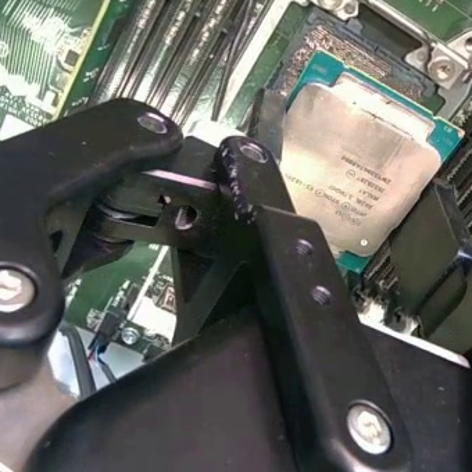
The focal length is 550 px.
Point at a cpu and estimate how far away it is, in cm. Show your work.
Location: (372, 171)
Edge pixels: (282, 118), (413, 205)
Apparent size = sqrt((413 - 282)^2 + (205 - 118)^2) = 157 px
Actual size ≈ 4.4 cm
Distance from the camera = focal length * actual size / apparent size = 550 * 4.4 / 157 = 15.4 cm
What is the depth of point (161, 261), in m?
0.230
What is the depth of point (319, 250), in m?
0.090
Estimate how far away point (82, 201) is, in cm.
8.7
